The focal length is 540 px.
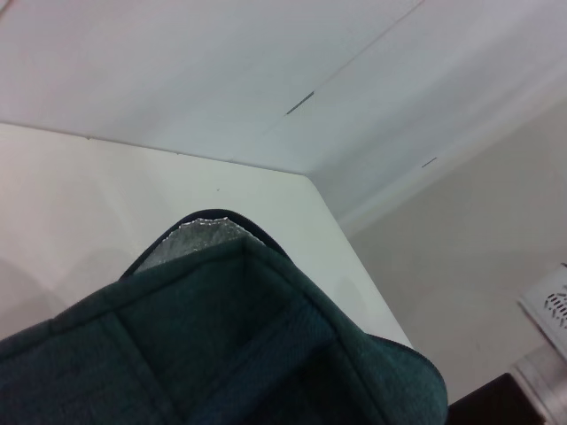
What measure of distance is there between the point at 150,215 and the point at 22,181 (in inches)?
4.89

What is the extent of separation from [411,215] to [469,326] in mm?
332

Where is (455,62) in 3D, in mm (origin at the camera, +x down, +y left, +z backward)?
(-217, -251, -771)

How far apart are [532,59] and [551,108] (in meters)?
0.466

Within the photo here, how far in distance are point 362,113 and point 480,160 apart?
2.450 feet

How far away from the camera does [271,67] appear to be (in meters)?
0.539

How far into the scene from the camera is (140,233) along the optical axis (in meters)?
0.476

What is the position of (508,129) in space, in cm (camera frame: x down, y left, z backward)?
(-20.8, -55.7, -132.1)

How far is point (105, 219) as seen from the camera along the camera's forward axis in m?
0.450

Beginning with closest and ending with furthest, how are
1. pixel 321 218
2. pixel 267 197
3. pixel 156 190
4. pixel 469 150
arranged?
pixel 156 190 < pixel 267 197 < pixel 321 218 < pixel 469 150

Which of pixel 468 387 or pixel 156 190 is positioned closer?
pixel 156 190

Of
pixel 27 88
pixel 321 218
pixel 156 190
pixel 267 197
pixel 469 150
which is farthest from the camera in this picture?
pixel 469 150

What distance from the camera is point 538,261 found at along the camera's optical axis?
138.0 cm

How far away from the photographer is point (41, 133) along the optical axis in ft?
1.471

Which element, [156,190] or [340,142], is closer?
[156,190]

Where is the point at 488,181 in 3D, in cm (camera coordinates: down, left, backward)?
(-8.6, -54.3, -140.5)

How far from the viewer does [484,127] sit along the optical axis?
1197 millimetres

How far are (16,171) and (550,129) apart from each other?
1284 millimetres

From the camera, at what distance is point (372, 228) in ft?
5.007

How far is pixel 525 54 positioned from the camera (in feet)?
2.893

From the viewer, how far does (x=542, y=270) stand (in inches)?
54.19

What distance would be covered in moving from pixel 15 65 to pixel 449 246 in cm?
127.2

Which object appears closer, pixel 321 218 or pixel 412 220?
pixel 321 218
